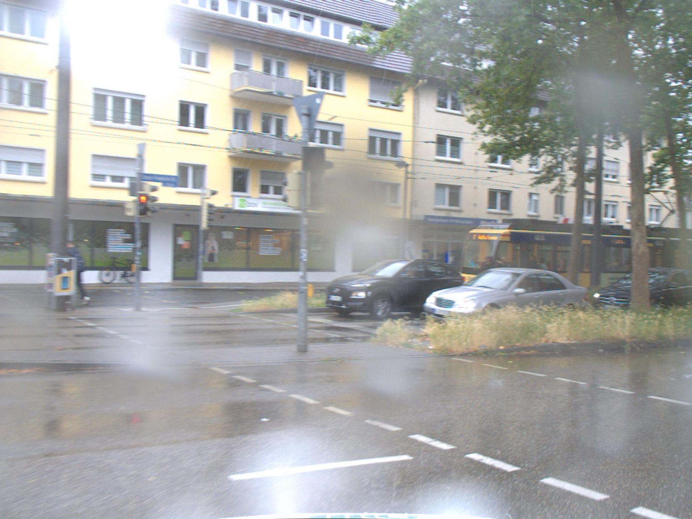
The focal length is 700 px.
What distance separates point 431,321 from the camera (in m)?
13.9

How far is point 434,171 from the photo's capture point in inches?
1627

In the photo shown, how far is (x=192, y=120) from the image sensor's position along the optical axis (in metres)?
32.7

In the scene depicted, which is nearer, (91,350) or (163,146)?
(91,350)

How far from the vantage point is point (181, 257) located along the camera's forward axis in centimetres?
3955

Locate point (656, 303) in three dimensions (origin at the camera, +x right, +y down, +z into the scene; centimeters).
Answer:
(808, 110, 1840)

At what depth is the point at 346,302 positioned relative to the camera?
17801 millimetres

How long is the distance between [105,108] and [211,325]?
1944 cm

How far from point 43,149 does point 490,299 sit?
21.2 metres

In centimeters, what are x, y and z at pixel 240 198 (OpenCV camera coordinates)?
(-496, -273, 3273)

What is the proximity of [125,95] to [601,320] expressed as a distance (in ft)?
78.7

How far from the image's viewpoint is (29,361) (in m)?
8.89

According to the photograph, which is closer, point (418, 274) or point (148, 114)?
point (418, 274)

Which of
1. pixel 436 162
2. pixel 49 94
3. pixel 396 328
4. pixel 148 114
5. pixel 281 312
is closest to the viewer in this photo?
pixel 396 328

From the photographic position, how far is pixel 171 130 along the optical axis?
1260 inches

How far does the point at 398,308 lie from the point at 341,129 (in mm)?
21139

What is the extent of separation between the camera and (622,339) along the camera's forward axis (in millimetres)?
13818

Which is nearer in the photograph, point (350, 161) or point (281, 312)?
point (281, 312)

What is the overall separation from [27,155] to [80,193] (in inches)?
101

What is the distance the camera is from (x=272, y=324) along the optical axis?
51.2ft

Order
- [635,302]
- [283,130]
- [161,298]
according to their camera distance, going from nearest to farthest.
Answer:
[635,302]
[161,298]
[283,130]

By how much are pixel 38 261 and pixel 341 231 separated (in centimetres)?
1543

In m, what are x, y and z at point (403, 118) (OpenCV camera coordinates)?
(3.29, -7.67, 39.97)
